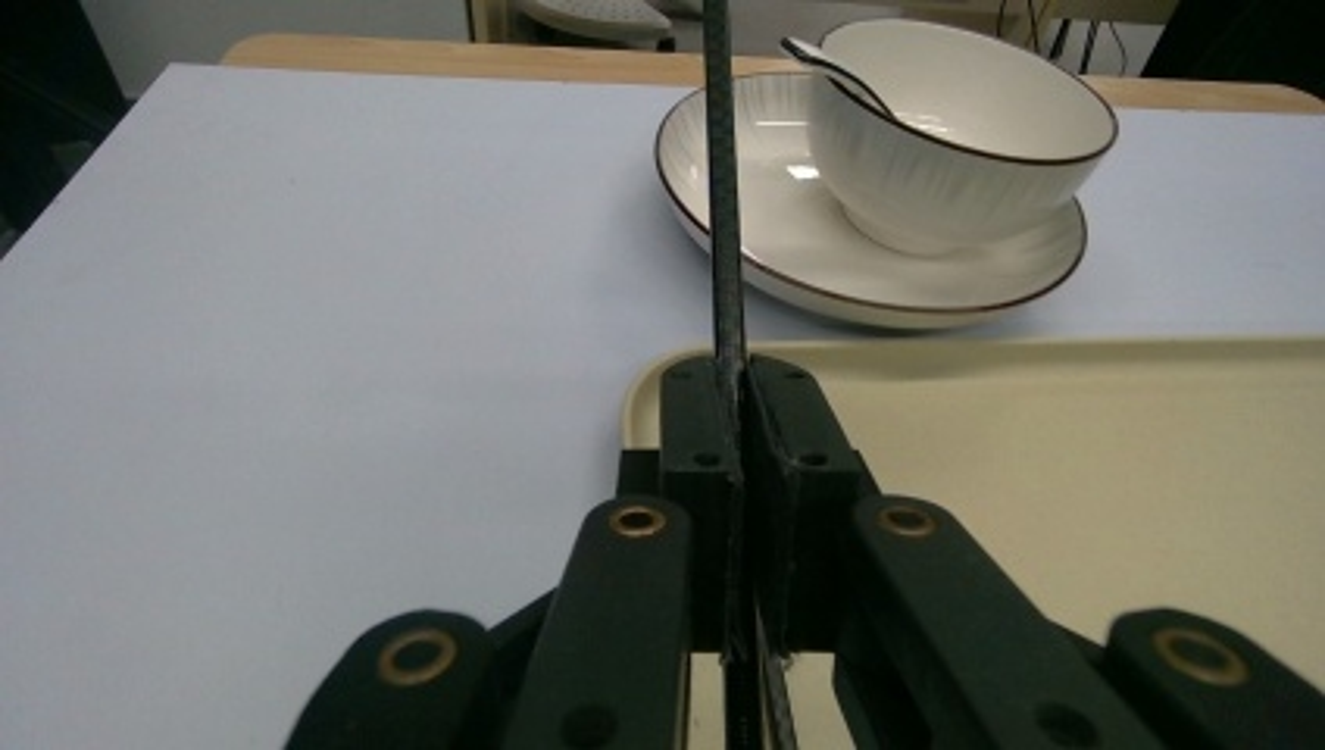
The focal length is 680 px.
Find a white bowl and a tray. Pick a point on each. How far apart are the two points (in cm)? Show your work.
White bowl: at (951, 179), depth ≈ 23.0 cm
Tray: at (1120, 457), depth ≈ 23.0 cm
Difference in the image plane ≈ 11.1 cm
Depth difference = 23.0 - 23.0 = 0.0 cm
Distance = sqrt(difference in the image plane^2 + depth difference^2) = sqrt(11.1^2 + 0.0^2) = 11.1 cm
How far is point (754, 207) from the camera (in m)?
0.302
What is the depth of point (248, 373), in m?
0.221
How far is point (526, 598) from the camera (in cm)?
18.0
